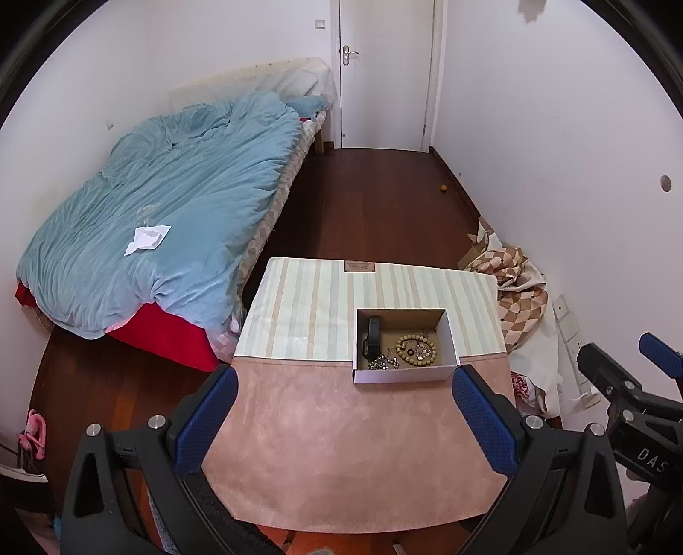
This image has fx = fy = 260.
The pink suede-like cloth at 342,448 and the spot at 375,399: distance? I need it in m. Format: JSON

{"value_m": 0.106}

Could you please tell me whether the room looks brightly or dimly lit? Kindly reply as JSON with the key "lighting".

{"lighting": "bright"}

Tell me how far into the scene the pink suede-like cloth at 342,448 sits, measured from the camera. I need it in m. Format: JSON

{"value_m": 0.376}

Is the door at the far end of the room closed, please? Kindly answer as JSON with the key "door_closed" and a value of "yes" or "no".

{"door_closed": "yes"}

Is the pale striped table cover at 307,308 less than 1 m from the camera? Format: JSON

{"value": true}

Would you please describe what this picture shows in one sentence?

A bedroom with white walls and a dark reddish-brown floor has a bed with a blue cover on the left, and in front, between dark grippers with blue pads, a table with striped and pinkish-brown covers holds an open box of beads and other small items.

